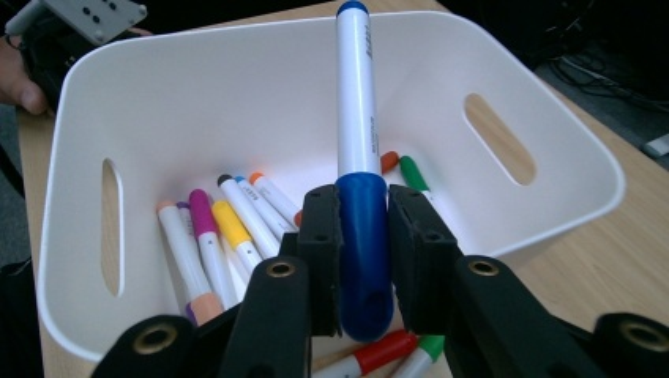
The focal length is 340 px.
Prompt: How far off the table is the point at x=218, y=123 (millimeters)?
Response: 79mm

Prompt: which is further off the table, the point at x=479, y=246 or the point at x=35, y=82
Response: the point at x=35, y=82

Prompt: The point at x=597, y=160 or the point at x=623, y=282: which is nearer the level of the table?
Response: the point at x=623, y=282

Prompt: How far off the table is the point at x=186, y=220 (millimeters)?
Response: 20mm

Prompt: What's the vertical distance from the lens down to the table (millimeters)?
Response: 266mm

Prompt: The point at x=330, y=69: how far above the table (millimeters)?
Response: 111mm

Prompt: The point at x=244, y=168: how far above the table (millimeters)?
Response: 26mm

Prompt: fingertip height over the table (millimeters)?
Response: 172mm

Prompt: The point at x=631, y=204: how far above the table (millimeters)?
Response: 0mm

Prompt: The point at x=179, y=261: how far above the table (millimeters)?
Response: 20mm

